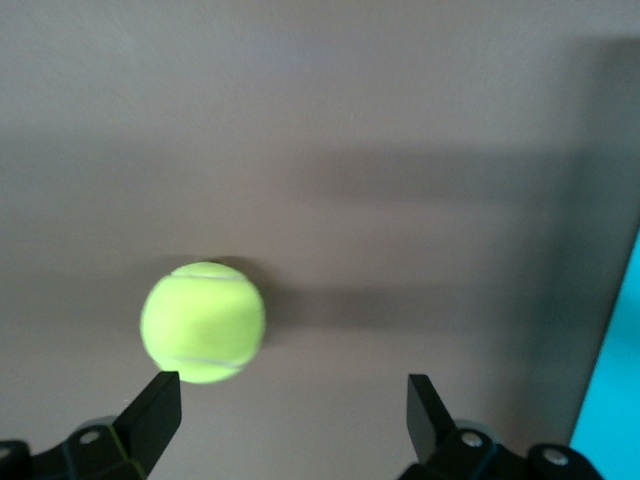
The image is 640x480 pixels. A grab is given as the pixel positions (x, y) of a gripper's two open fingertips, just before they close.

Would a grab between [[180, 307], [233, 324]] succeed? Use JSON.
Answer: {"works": false, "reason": "too_narrow"}

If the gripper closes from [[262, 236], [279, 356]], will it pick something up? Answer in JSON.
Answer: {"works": false, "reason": "slips"}

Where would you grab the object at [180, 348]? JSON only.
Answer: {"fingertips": [[139, 285], [271, 344]]}

